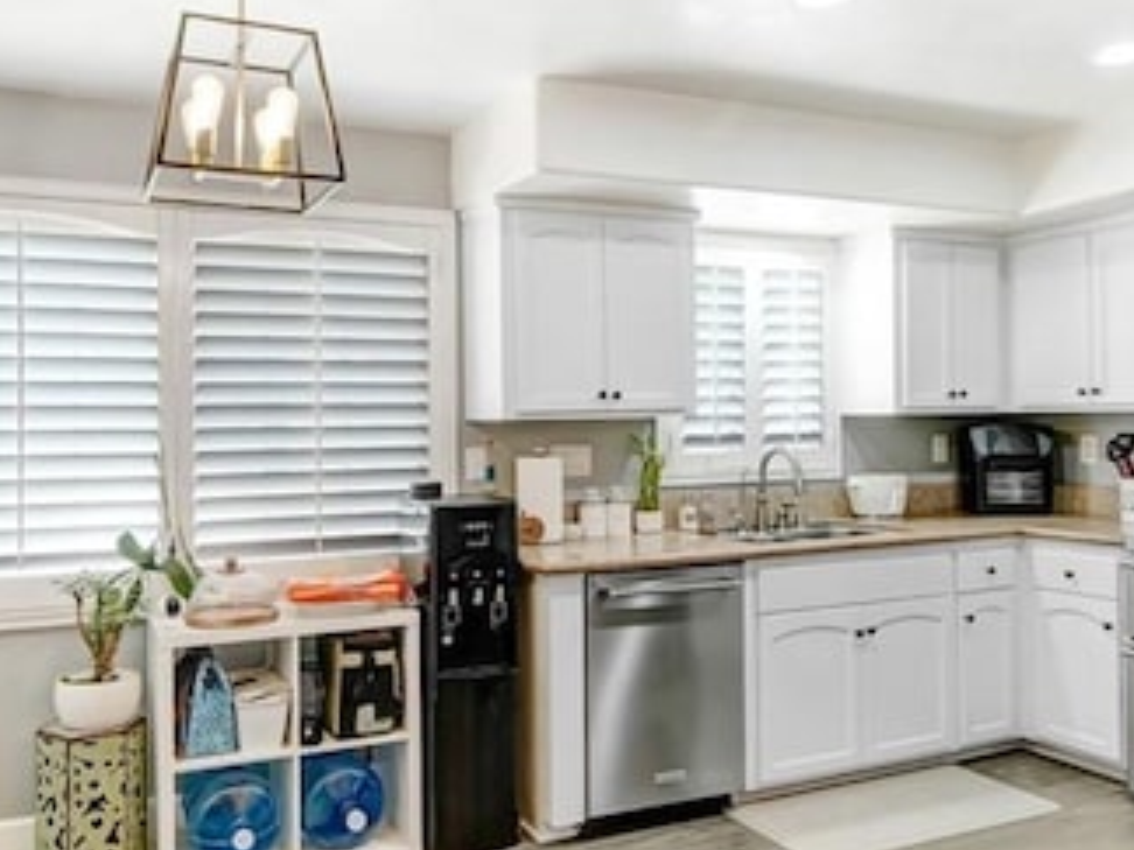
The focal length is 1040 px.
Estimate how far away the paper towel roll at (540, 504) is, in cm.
396.1
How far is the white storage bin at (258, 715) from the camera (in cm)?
324.6
